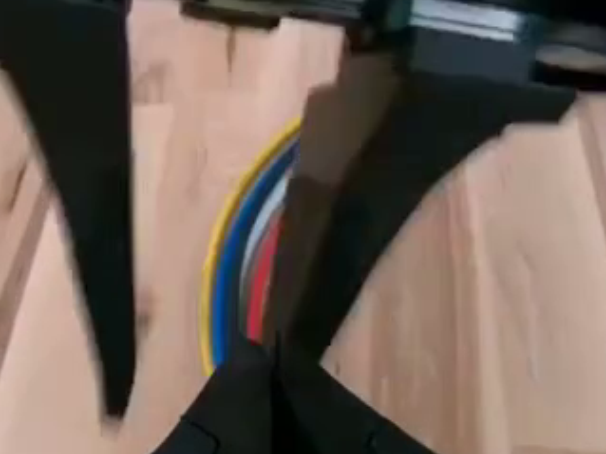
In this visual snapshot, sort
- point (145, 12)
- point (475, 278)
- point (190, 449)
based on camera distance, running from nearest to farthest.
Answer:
point (190, 449)
point (475, 278)
point (145, 12)

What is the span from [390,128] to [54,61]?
55 mm

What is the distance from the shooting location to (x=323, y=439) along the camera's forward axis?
2.77 inches

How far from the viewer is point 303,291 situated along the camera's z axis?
119mm

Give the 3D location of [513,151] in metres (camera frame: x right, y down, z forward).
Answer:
(0.086, -0.031, 0.273)

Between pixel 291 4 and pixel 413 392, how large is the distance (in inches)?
5.64

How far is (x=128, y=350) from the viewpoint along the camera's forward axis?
0.113 meters

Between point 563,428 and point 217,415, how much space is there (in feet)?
0.553

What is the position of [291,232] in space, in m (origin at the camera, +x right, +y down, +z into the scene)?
(-0.003, 0.001, 0.136)

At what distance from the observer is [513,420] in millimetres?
209

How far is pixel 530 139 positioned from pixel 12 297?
0.224 m

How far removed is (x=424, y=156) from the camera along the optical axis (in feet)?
0.367

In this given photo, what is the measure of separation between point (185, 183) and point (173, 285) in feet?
0.174

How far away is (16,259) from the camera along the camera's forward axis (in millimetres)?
242

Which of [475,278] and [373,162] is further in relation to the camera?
[475,278]

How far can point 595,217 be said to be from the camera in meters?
0.254

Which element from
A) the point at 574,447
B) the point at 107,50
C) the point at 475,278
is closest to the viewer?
the point at 107,50

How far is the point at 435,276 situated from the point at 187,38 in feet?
0.602

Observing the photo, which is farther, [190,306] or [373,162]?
[190,306]

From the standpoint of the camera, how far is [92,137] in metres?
0.100

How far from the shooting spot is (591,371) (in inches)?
8.63

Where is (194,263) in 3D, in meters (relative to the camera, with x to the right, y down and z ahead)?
(-0.044, 0.015, 0.245)

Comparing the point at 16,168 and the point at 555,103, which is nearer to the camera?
the point at 555,103
